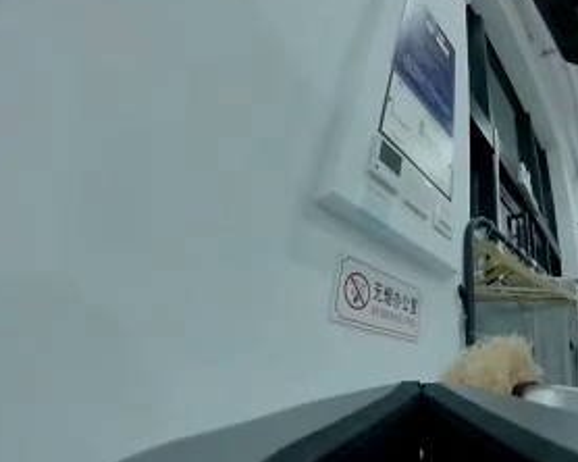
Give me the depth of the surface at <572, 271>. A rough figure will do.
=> 297 centimetres
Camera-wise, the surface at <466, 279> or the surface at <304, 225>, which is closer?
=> the surface at <304, 225>
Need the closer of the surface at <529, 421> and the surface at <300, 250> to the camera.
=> the surface at <529, 421>
